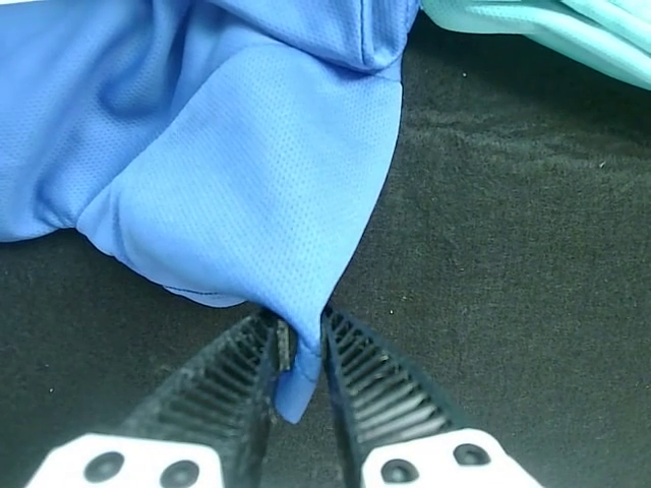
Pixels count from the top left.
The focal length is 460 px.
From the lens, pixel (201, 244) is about 126 mm away.
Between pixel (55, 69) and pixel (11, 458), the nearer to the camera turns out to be pixel (55, 69).
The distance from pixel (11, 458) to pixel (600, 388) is 261 mm.
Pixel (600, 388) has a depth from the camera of 211 mm.
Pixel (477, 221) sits 196 mm from the camera.
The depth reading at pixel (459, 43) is 186 mm.
